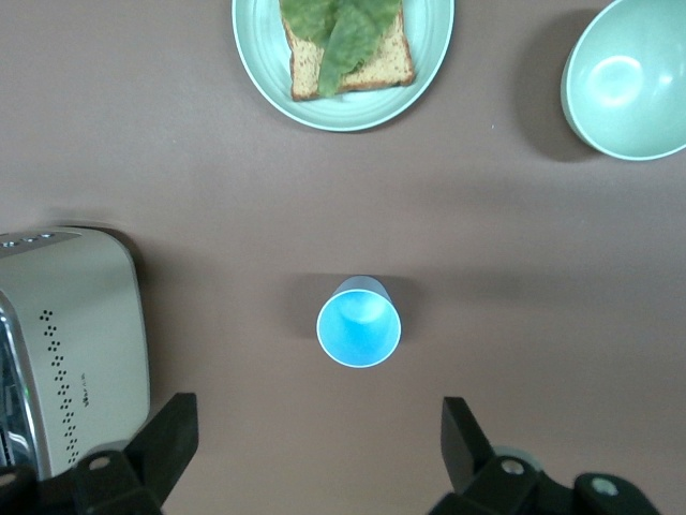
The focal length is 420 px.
Q: If the picture stays fixed, which way must the frame move to put the pale green bowl seen at (625,70) in the centre, left or right?
A: Right
Q: Which side edge of the image is the pale green bowl seen at (625,70) close to, right or left?
A: Right
